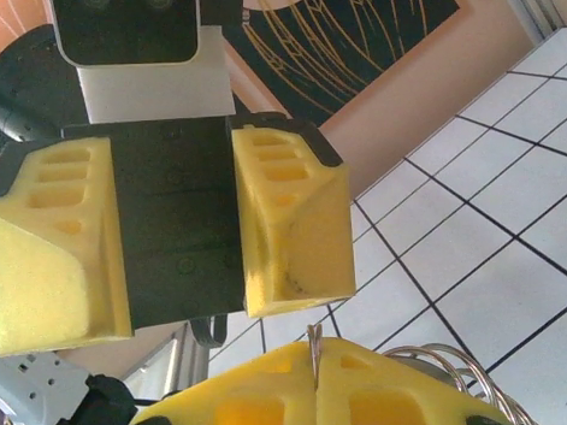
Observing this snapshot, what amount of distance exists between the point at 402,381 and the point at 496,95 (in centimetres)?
67.8

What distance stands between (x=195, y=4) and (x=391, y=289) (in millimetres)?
415

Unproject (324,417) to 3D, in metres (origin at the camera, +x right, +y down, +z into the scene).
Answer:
(0.006, 0.027, 0.065)

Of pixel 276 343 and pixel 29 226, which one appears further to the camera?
pixel 276 343

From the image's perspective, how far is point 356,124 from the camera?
0.749m

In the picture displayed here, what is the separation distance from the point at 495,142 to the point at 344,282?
0.536m

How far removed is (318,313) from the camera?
1.887 ft

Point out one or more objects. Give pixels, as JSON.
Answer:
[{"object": "keyring", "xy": [494, 390]}]

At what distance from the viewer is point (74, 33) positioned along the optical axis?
143mm

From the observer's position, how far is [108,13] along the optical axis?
14.4cm

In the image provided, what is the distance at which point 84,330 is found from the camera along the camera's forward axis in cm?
8.3

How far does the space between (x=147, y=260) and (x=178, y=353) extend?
65.7cm

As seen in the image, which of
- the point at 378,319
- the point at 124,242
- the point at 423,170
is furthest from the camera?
the point at 423,170

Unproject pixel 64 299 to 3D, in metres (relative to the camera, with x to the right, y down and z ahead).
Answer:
(-0.038, 0.015, 0.085)

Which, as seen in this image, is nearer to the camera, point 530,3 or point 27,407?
point 27,407

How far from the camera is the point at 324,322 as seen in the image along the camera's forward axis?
1.820ft

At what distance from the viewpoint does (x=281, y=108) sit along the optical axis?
731 millimetres

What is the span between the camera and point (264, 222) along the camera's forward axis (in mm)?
97
